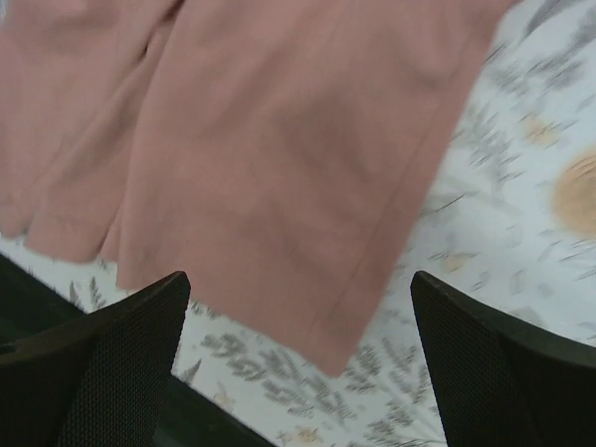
The point at column 566, row 258 vs the point at column 475, row 328: is the first one nearer the camera? (Y/N)

N

How much is the distance from the point at column 28, row 310 to the point at column 157, row 160?

6.6 in

Find which of the point at column 157, row 160 and the point at column 334, row 19 lies farther from the camera.

The point at column 157, row 160

What depth would a depth sensor at the camera report for the point at column 8, row 147?

10.7 in

Please tell me the depth of the point at column 431, row 22 as seen from the camera.

7.5 in

Range to the point at column 28, row 310?

11.7 in

For the log: distance between the point at column 334, row 19 and the point at column 566, row 258?

6.6 in

